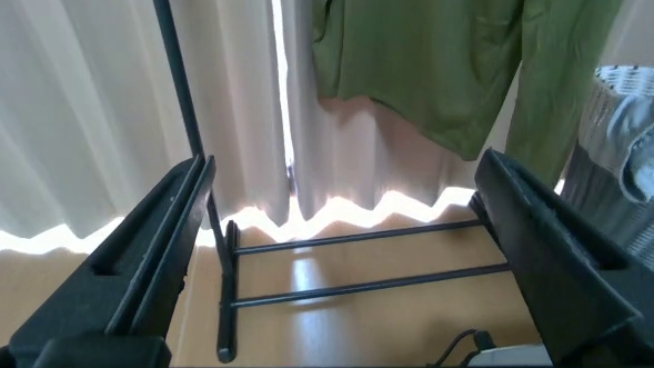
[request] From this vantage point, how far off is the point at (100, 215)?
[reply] 99.4cm
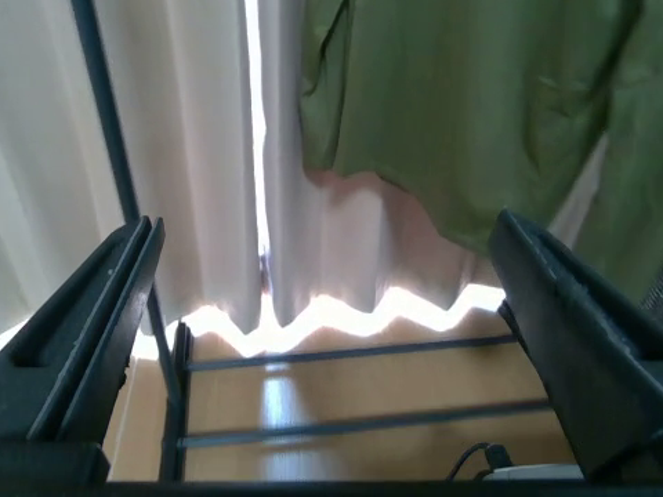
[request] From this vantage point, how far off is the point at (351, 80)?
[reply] 62.0cm
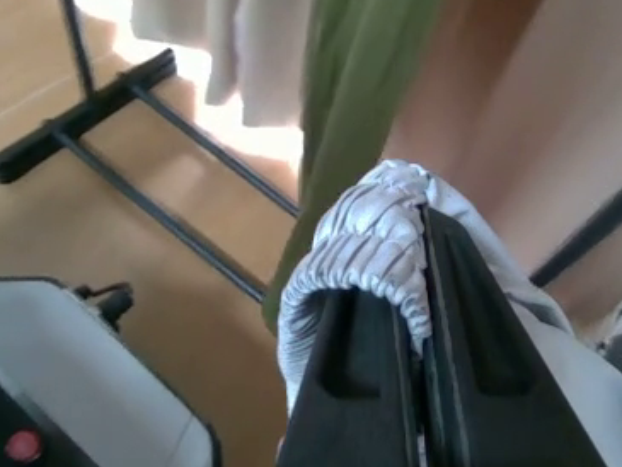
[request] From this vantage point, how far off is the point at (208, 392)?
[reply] 78.6cm
